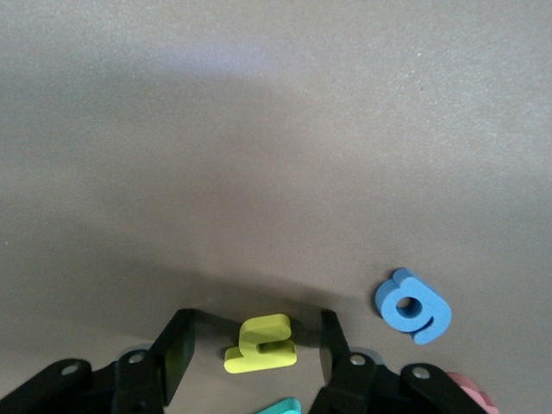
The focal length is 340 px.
Guess how far the spot at pixel (385, 99) is from the lens. Maybe 0.122 m.
How far are the spot at pixel (385, 99) and the spot at pixel (77, 240) from each other? Around 0.136 m, point to point.
Find the distance between the spot at pixel (46, 99) and the camera. The camera is 0.122 m from the spot at pixel (46, 99).
What depth does the camera see the spot at pixel (77, 240) at? Roughly 0.139 m from the viewpoint.
